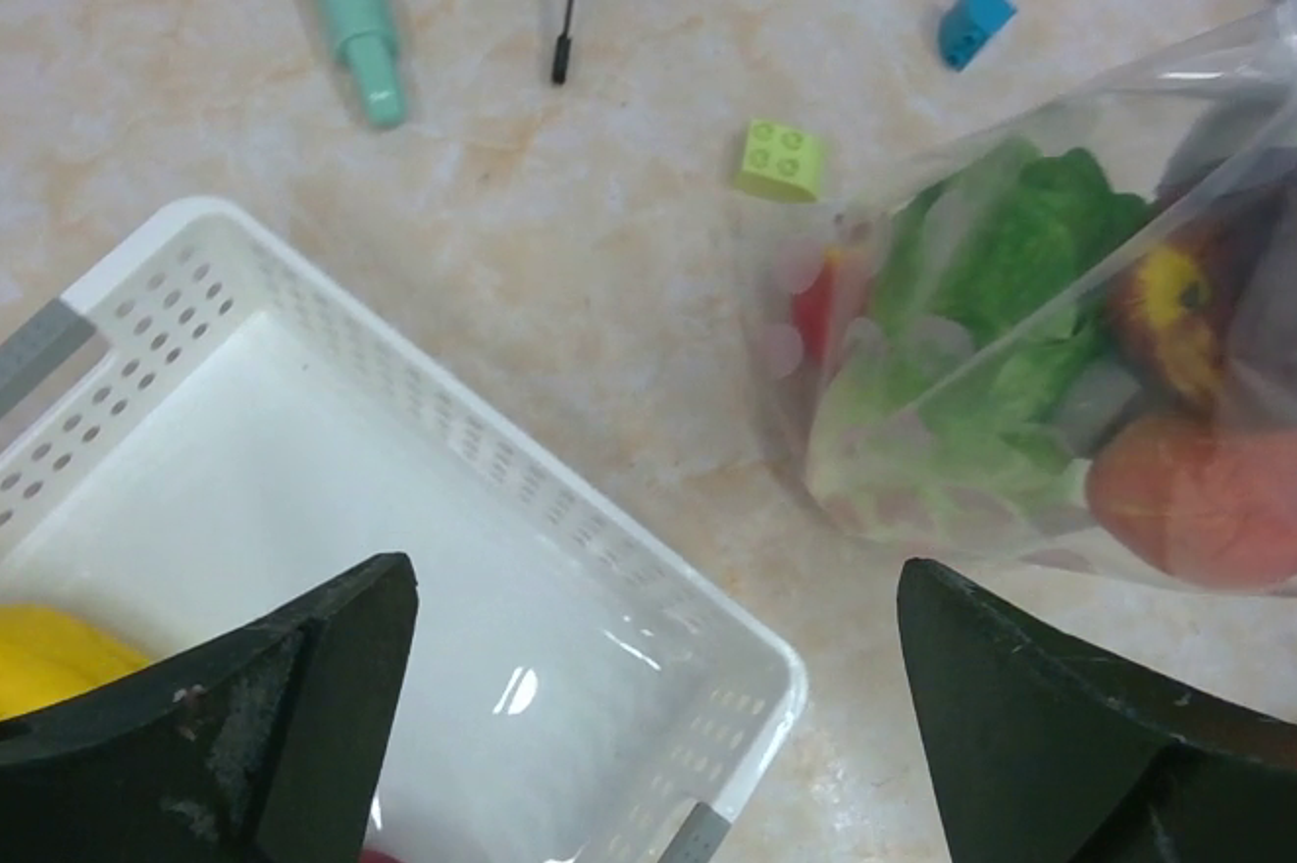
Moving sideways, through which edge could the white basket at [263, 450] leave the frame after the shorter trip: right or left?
Left
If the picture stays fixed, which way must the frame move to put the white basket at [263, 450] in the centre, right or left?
Left
